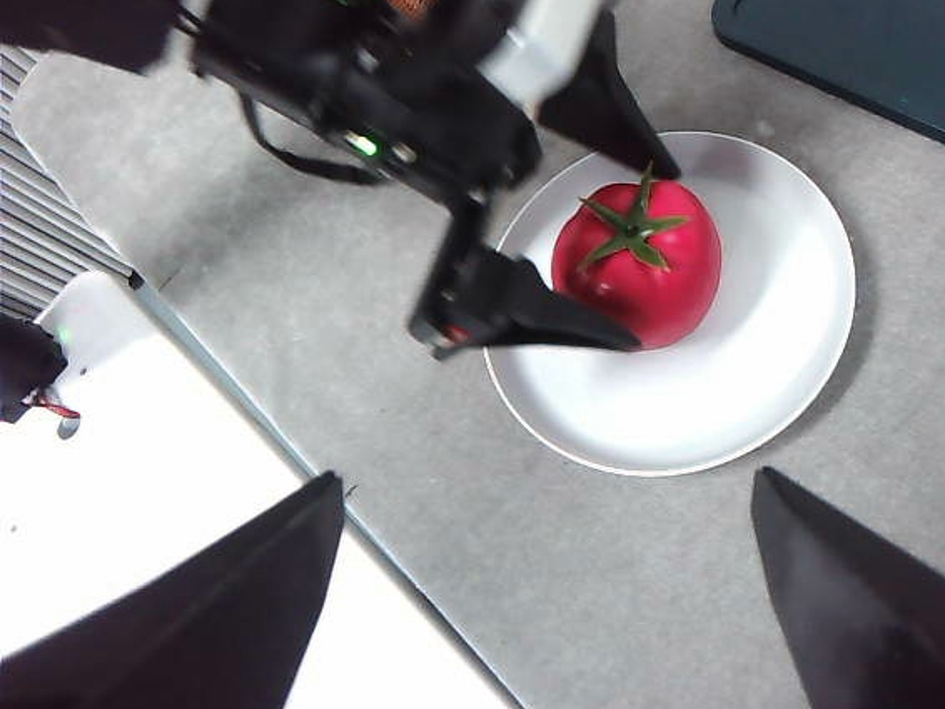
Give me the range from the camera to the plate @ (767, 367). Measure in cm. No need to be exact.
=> Approx. 35 centimetres.
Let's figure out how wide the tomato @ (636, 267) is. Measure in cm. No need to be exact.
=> Approx. 7 centimetres.
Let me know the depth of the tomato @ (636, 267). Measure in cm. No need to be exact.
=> Approx. 32 centimetres.
